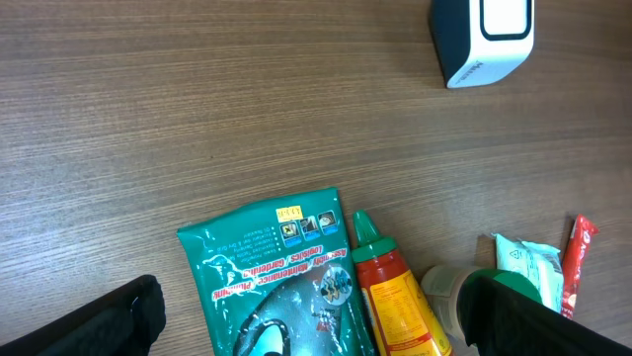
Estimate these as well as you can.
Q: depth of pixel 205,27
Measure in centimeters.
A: Approx. 30.4cm
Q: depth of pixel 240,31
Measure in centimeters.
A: Approx. 31.3cm
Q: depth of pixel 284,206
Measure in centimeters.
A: Approx. 27.6cm
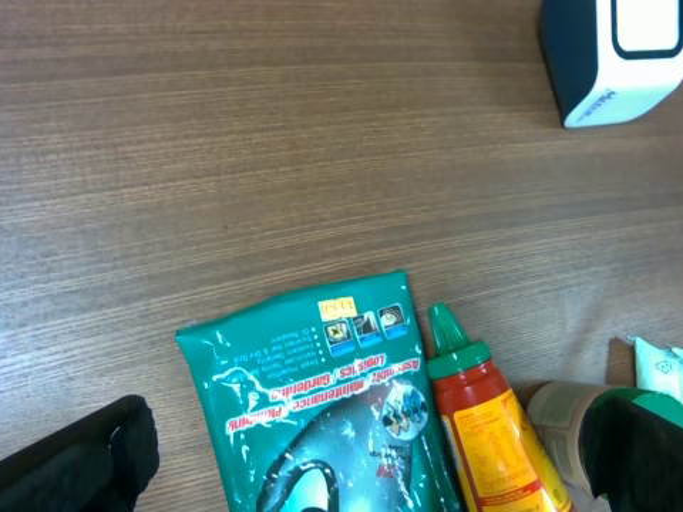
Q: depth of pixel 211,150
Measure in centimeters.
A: Approx. 29.8cm
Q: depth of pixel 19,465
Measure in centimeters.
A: Approx. 6.8cm
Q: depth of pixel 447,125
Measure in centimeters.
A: Approx. 33.8cm
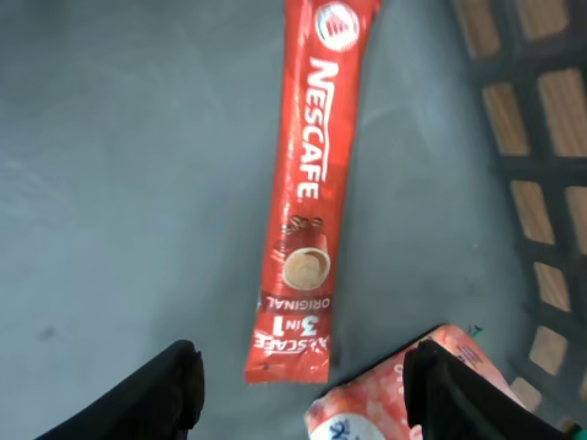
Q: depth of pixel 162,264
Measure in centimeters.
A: Approx. 14.8cm
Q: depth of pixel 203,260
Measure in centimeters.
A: Approx. 15.0cm
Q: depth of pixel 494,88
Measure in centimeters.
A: Approx. 12.9cm
